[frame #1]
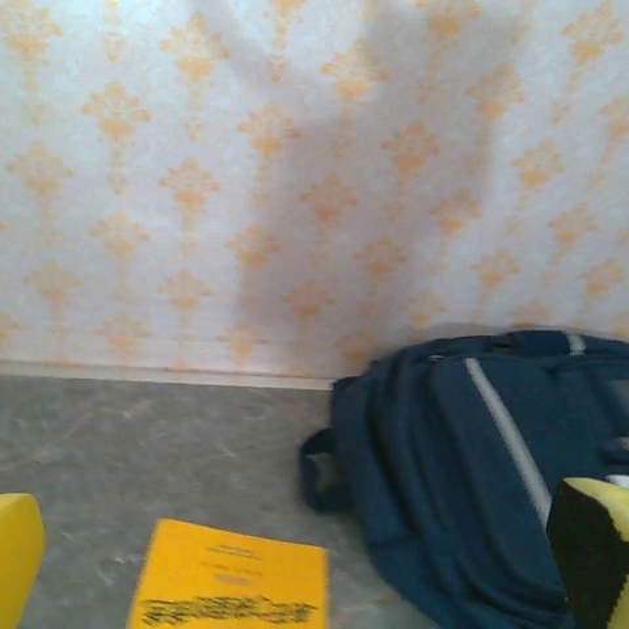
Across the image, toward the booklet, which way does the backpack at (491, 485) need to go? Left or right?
left
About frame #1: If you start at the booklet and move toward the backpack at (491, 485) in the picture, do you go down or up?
up
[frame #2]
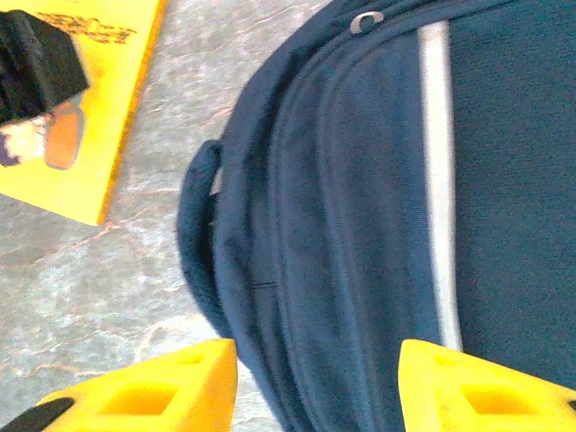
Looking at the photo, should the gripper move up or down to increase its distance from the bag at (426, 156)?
down
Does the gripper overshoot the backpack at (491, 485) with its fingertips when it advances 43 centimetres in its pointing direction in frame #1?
yes
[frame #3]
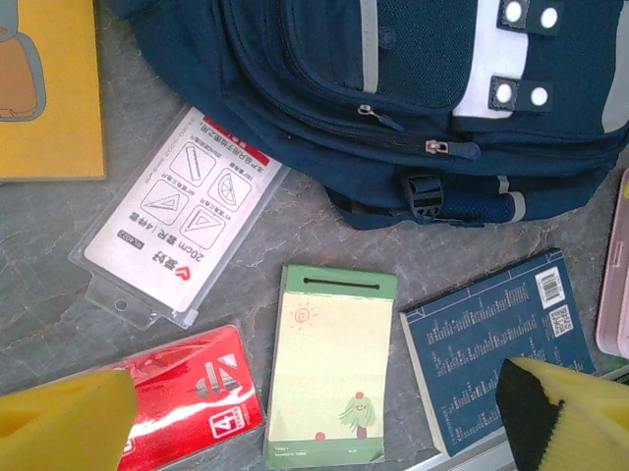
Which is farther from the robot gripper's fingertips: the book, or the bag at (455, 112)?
the bag
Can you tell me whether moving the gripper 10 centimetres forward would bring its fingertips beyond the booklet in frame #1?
no
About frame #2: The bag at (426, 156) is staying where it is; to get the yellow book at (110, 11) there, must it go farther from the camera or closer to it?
closer
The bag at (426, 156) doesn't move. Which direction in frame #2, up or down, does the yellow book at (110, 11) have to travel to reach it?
down
